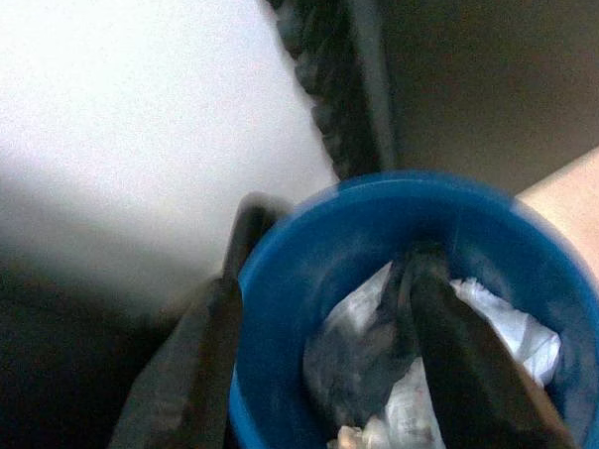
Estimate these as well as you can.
### Give the depth of the surface at (282, 177) relative to the camera. Use inches. No need to be exact.
~22 inches

### how far is it the surface at (570, 263) to the surface at (555, 336)
Use inches. No need to be exact.
~3 inches

### Please tell me the depth of the surface at (19, 96) as seen from the camera. Use inches. No need to be exact.
~13 inches

### Is the camera closer to the surface at (187, 401) than to the surface at (555, 336)? Reply YES or NO.
YES

### Guess how far the surface at (112, 121) is from the lens. Use inches. No need to be exact.
~15 inches

### Estimate how far the surface at (19, 96) lies from the surface at (97, 201) in the physical scene. Use inches. No need to be exact.
~6 inches

### Less than 30 inches between the lens and the surface at (570, 263)? Reply YES or NO.
YES

